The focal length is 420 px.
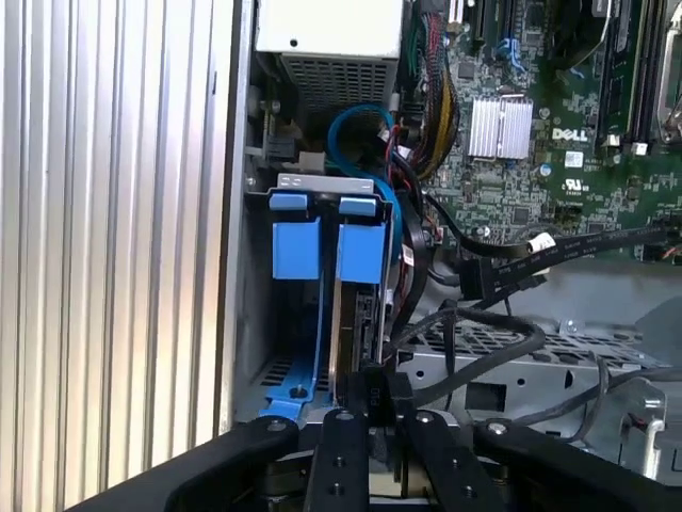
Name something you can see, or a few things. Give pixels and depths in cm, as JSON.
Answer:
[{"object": "disk", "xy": [354, 314], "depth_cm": 20.2}]

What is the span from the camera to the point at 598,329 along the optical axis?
0.336 meters

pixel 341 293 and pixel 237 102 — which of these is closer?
pixel 237 102

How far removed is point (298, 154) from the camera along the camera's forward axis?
22.3 cm

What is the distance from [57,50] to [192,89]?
0.387 feet

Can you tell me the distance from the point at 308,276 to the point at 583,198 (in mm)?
240

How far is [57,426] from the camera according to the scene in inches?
14.51

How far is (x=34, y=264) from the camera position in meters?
0.359

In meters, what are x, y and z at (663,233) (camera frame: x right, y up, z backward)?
(0.134, 0.011, -0.173)

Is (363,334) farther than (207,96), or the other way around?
(207,96)

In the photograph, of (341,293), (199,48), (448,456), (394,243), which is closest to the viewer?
(448,456)

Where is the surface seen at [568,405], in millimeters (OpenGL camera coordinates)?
(129, -82, -237)

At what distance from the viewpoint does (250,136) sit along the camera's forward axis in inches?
7.68

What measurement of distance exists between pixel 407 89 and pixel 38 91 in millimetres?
306

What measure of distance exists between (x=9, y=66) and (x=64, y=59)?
47 millimetres

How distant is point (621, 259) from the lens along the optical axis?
0.321 m

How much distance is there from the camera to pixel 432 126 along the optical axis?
0.250m

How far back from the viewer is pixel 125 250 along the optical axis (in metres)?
0.357
